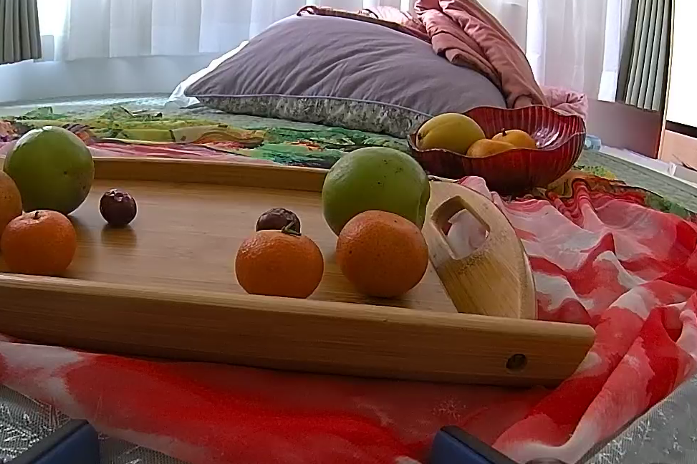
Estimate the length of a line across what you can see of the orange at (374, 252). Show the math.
Real span ≈ 3.9 cm
Edge pixels: (337, 240), (425, 269)
Span in the image = √((425 - 337)² + (269 - 240)²) = 93 px
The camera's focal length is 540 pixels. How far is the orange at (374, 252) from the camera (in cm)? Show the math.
Distance from the camera = focal length × real span / span in the image = 540 × 3.9 / 93 = 22.6 cm
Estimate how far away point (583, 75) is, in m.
1.427
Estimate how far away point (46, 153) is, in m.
0.282
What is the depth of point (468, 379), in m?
0.180
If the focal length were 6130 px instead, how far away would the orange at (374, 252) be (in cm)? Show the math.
Distance from the camera = focal length × real span / span in the image = 6130 × 3.9 / 93 = 257.1 cm
